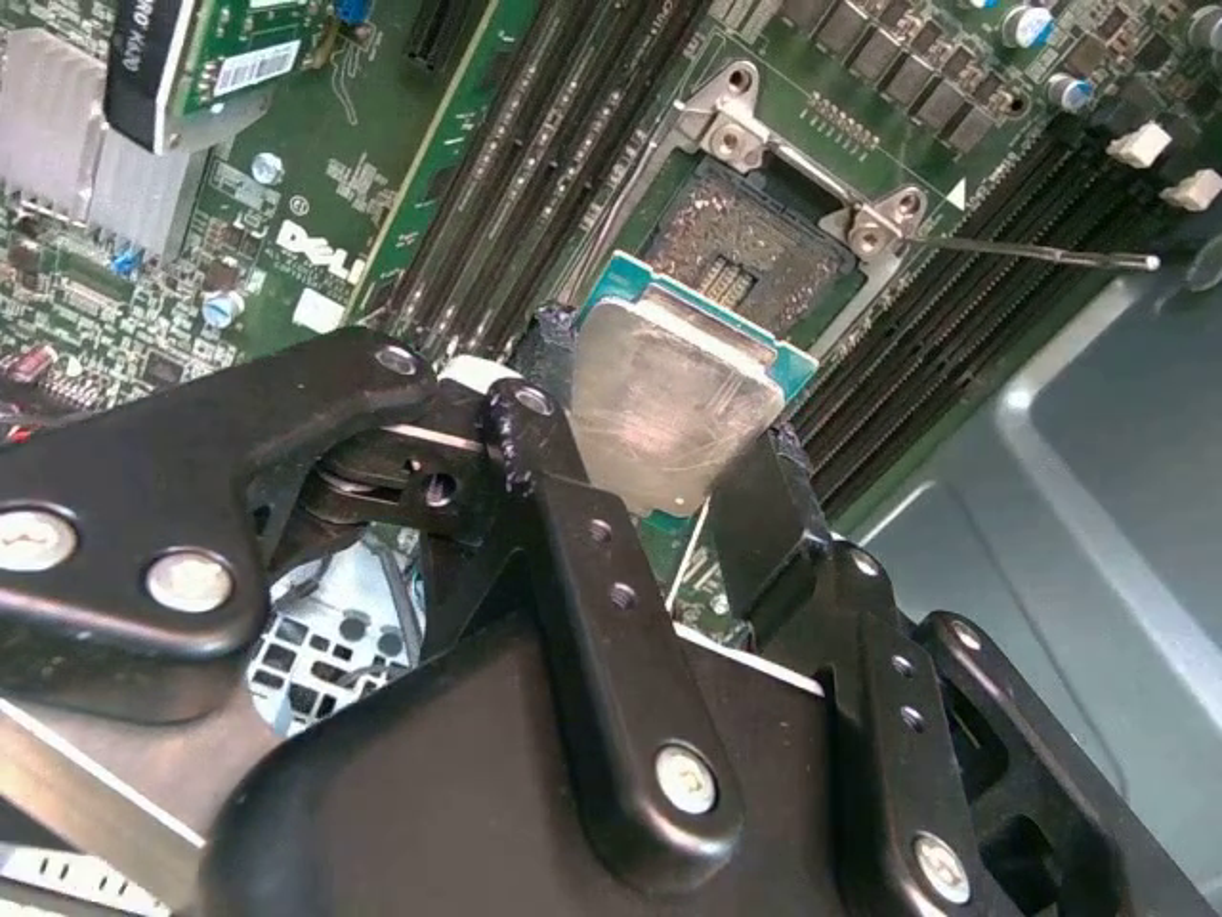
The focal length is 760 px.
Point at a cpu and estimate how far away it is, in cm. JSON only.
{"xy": [673, 404], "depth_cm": 14.6}
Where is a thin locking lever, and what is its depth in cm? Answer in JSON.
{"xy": [1051, 253], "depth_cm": 15.5}
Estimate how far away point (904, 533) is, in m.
0.241
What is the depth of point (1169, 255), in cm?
20.1
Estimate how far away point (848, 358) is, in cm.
22.4
